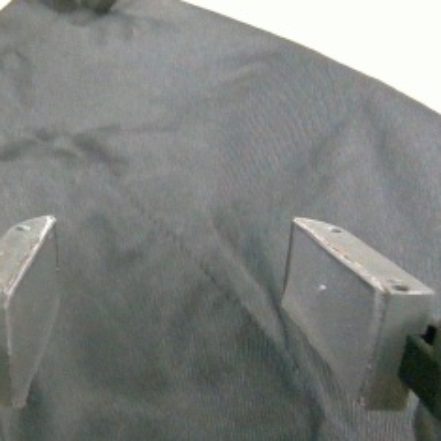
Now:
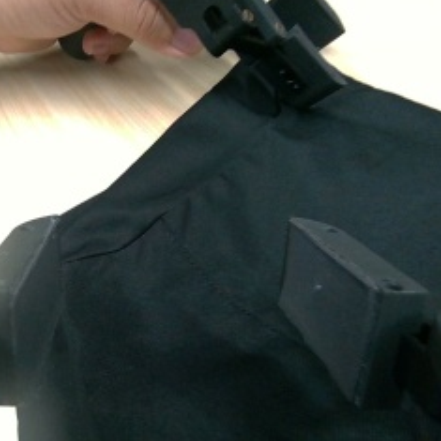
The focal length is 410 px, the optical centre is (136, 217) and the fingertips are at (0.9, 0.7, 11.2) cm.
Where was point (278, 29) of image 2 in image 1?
out of view
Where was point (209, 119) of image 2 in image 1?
[14, 13]
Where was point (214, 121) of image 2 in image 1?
[19, 15]
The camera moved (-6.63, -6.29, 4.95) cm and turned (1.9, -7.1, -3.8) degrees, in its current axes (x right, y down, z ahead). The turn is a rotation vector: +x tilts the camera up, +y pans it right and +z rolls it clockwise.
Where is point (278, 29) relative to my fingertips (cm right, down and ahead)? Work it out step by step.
In image 1: out of view, so can't triangulate
Depth ~ 17.0 cm
Right of the camera ~ 6.0 cm
Down from the camera ~ -7.9 cm
From the fingertips = (right, down, depth) - fingertips = (6.0, -7.9, 17.0) - (0.9, 0.7, 11.2) = (5.1, -8.6, 5.8) cm
Between the fingers? no
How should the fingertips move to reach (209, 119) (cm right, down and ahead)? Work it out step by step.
In image 1: (14, 13)
Lens distortion: small
Without the rotation = (14, 13) rotated by (-1.9, 7.1, 3.8) degrees = (82, 29)
Shift in x = 82 - 209 = -127 px
Pixels from centre = 82 - 136 = -54 px
Depth = (focal length * move right - pixels from centre * move ahead) / shift = (410 * (-6.63) - (-54) * 4.95) / (-127) = (-2718.3 - (-267.3)) / (-127) = -2451 / (-127) = 19.3 cm
Right of the camera = (x - centre x) * depth / focal length = (209 - 136) * 19.3 / 410 = 3.4 cm
Down from the camera = (y - centre y) * depth / focal length = (119 - 217) * 19.3 / 410 = -4.6 cm
From the fingertips = (right, down, depth) - fingertips = (3.4, -4.6, 19.3) - (0.9, 0.7, 11.2) = (2.5, -5.3, 8.1) cm
Between the fingers? no
